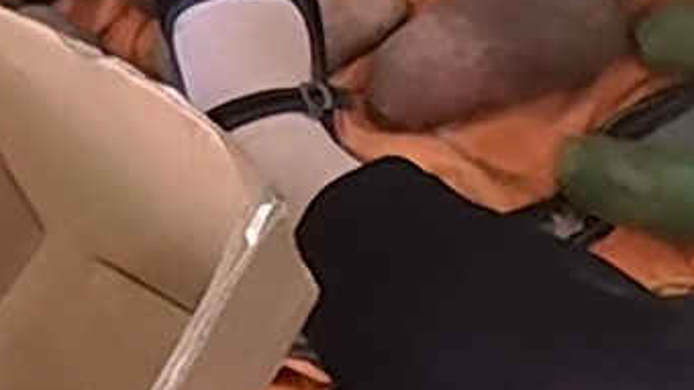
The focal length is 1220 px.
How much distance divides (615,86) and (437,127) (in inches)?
4.76

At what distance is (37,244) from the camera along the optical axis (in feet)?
2.024

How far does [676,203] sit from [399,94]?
0.578 feet

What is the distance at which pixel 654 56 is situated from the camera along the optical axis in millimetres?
769

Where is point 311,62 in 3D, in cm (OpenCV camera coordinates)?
(-2.0, -7.4, 67.8)

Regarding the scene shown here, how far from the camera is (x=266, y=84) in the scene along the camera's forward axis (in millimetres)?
662

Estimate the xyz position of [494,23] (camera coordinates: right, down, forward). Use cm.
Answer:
(8.9, -10.3, 73.1)

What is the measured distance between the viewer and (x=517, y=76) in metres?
0.746

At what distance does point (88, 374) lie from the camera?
2.013 ft

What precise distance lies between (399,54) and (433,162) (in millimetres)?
71

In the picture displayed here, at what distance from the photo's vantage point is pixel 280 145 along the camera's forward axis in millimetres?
622

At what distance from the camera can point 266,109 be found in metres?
0.640

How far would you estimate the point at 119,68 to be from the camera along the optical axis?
0.374 metres

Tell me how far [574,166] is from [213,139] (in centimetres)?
39.0

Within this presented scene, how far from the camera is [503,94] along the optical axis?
75.4 cm

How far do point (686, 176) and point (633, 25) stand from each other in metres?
0.110

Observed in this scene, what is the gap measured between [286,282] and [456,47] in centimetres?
35.1

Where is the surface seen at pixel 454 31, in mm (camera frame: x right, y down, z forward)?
(64, -98, 729)
